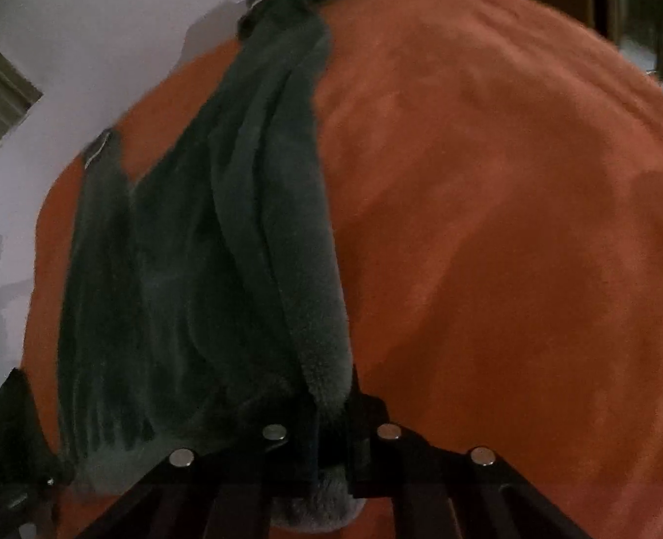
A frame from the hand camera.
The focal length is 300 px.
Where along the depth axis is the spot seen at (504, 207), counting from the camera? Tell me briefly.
17.1 cm.
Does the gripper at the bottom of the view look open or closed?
It looks closed, or nearly so, with its dark jaws close together near the lower edge of the cloth.
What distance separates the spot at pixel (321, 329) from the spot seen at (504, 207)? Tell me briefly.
About 14.3 cm.
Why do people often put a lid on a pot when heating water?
A lid keeps heat and steam in, so the water boils sooner.
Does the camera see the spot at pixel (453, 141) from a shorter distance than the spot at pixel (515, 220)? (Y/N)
N
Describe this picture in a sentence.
Black gripper jaws with silver-coloured round fasteners are at the lower edge of a soft, dark greenish-grey cloth that hangs in front of a large orange surface.
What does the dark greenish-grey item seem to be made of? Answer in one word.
Fabric
